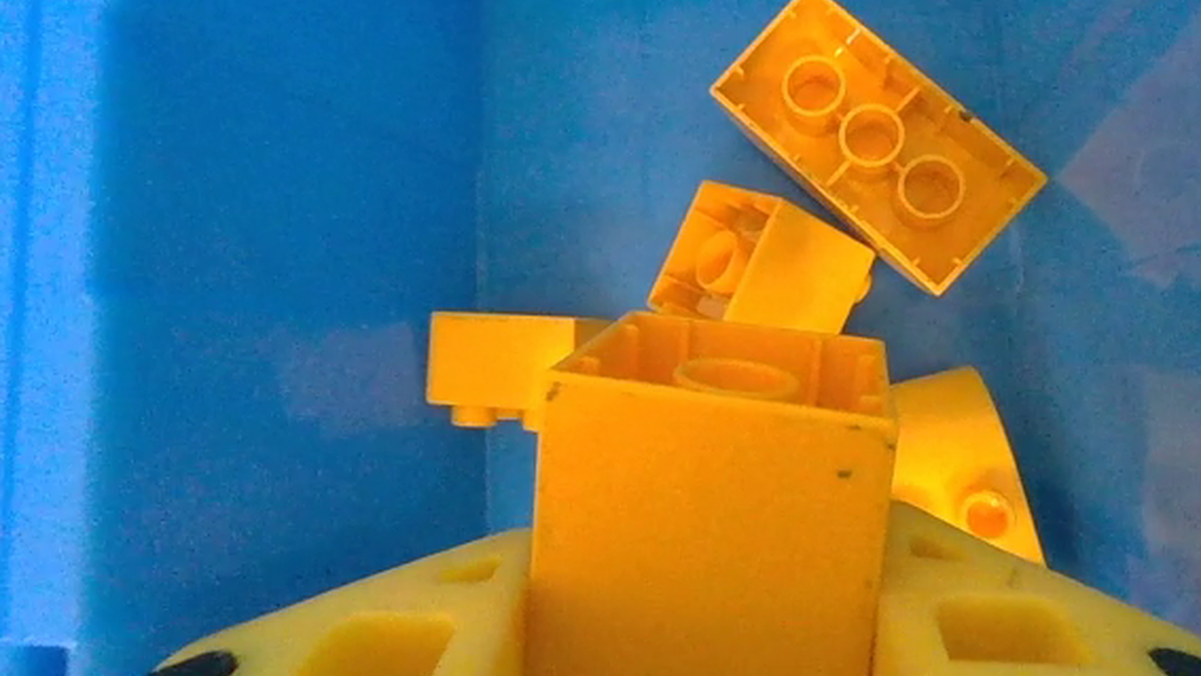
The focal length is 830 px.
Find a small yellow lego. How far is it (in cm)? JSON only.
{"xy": [488, 359], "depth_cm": 17.1}
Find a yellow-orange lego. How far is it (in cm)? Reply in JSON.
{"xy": [716, 454], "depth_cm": 7.1}
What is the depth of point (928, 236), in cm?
16.4
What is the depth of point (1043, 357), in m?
0.16
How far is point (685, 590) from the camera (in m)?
0.07
